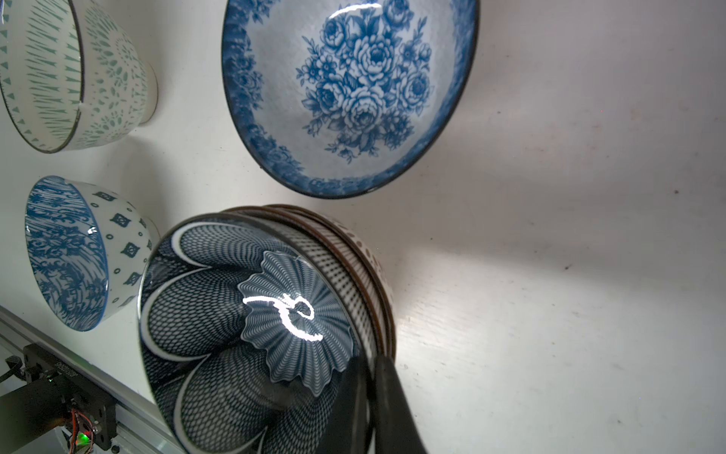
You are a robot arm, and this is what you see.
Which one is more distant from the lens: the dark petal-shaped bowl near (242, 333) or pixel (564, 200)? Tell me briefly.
Farther: the dark petal-shaped bowl near (242, 333)
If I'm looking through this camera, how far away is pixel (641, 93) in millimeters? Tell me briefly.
113 millimeters or so.
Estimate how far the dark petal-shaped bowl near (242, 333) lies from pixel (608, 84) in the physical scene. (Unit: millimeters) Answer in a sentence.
I'd say 220 millimeters.
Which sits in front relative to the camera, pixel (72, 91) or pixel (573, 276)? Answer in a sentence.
Pixel (573, 276) is nearer the lens.
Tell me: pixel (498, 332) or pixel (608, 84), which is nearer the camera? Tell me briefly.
Closer: pixel (608, 84)
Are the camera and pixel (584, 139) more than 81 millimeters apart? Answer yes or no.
Yes
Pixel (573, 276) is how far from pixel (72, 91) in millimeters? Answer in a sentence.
That's roughly 395 millimeters.
